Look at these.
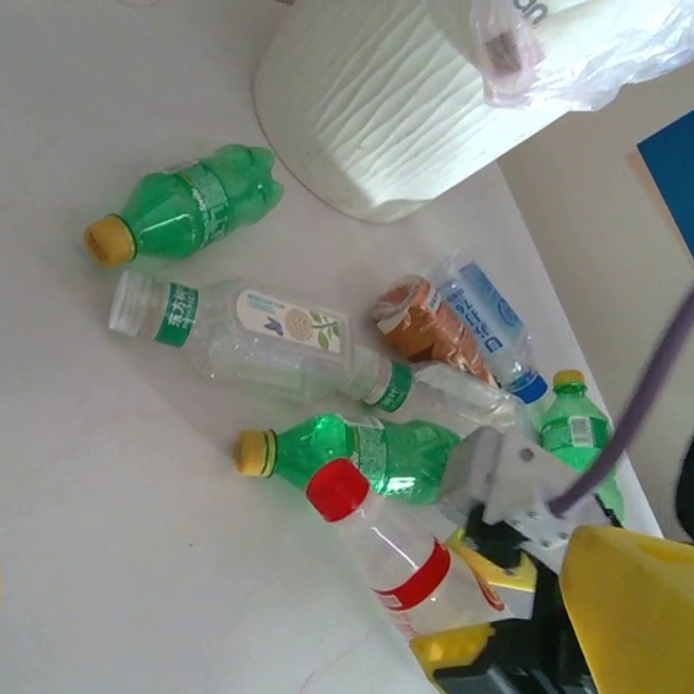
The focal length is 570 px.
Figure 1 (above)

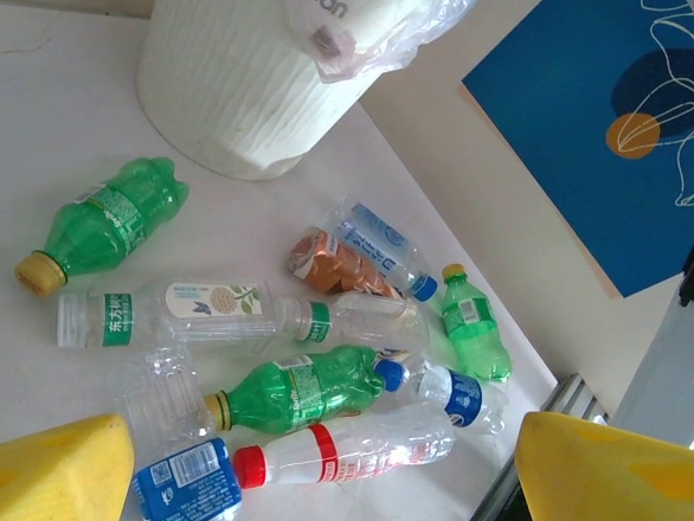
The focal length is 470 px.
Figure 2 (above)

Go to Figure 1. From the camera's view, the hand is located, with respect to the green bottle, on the right.
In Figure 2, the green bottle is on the left.
